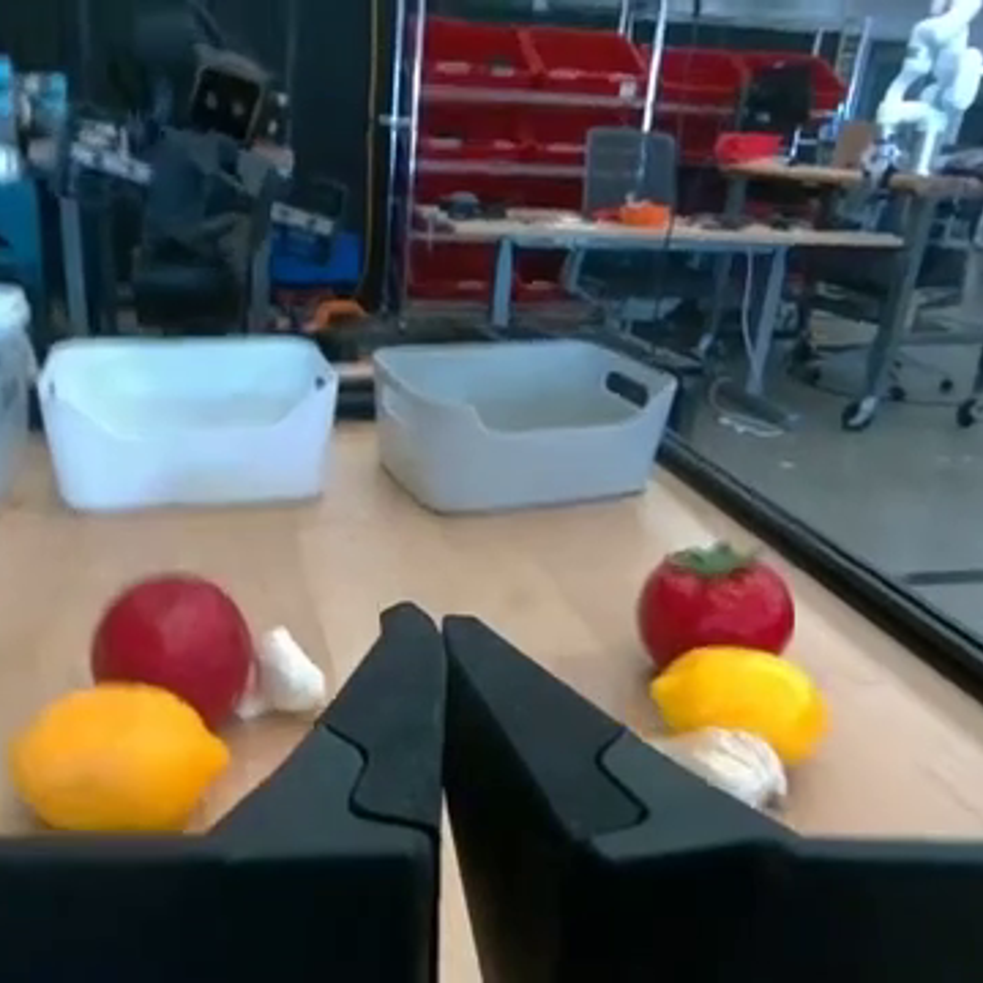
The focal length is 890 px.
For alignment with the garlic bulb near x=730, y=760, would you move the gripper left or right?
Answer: Right.
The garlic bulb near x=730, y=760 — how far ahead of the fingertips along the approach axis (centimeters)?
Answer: 16.9 centimeters.
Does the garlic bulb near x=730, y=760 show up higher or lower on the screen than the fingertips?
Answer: Lower.
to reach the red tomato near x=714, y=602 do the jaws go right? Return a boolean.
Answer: True
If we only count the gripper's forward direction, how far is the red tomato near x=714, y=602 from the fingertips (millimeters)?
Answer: 263 millimeters.
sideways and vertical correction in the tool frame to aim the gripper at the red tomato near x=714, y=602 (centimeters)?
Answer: 14.8 centimeters to the right; 13.1 centimeters down.
